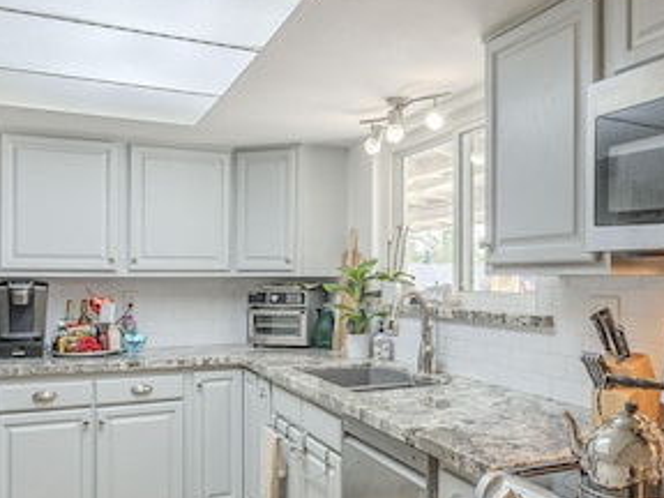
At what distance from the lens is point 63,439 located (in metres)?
3.29

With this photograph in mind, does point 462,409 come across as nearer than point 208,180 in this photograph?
Yes

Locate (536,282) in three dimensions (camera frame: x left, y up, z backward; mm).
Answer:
(-747, -123, -2372)

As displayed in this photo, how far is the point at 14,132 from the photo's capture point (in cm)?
364

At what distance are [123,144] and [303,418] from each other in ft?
6.44

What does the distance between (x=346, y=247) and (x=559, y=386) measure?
1.96 meters

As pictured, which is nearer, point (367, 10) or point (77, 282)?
point (367, 10)

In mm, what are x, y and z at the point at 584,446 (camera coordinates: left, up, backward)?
(-528, -411, -1337)

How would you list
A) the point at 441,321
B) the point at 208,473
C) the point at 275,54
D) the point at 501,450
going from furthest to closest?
the point at 208,473, the point at 441,321, the point at 275,54, the point at 501,450

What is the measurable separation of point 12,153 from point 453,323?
94.5 inches

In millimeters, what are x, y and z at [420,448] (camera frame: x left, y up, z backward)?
(-240, -530, -1743)

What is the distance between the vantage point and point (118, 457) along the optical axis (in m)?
3.38

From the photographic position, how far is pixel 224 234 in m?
3.99

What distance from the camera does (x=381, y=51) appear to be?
2.31 meters

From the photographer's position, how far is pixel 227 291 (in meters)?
4.29

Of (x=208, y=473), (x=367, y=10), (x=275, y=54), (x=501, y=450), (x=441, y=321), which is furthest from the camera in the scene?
(x=208, y=473)

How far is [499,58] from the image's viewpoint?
203cm

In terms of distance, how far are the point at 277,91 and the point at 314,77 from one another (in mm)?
252

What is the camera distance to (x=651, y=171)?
1404mm

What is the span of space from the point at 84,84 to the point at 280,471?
5.86 feet

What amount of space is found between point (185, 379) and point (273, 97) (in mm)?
1523

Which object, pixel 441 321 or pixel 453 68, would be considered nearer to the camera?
pixel 453 68

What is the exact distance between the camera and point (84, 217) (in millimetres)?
3713
